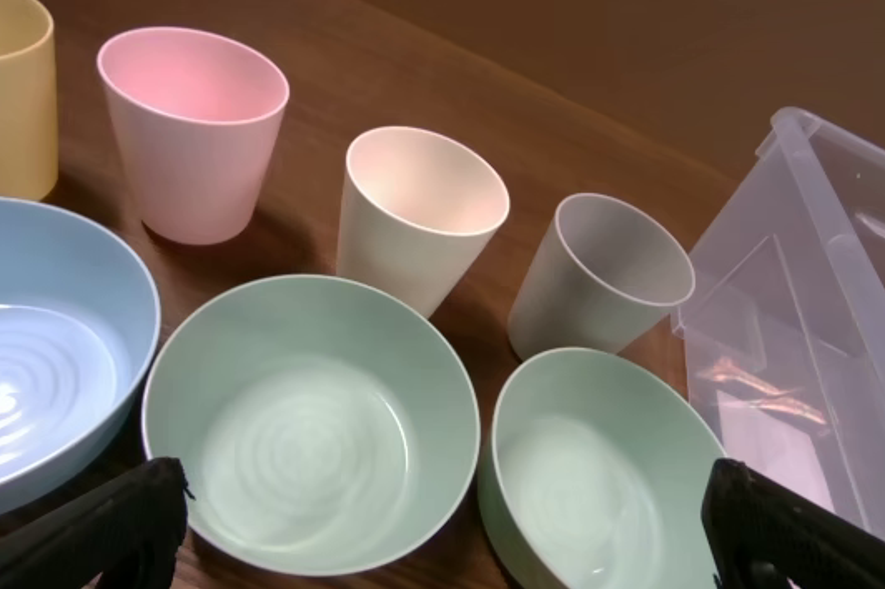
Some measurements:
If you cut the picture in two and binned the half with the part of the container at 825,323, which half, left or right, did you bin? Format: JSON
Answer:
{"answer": "right"}
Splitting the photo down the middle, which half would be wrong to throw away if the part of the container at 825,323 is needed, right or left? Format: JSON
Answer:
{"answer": "right"}
